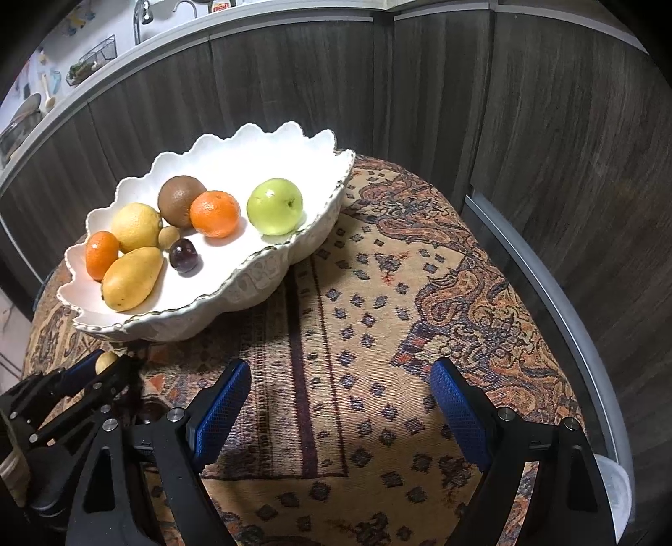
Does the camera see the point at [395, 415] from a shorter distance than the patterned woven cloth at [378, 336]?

yes

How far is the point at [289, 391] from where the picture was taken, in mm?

approximately 141mm

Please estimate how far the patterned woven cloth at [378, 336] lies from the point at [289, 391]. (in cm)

approximately 6cm

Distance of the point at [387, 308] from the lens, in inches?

approximately 7in

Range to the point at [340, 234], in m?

approximately 0.23m

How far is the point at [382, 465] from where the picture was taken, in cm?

approximately 11cm

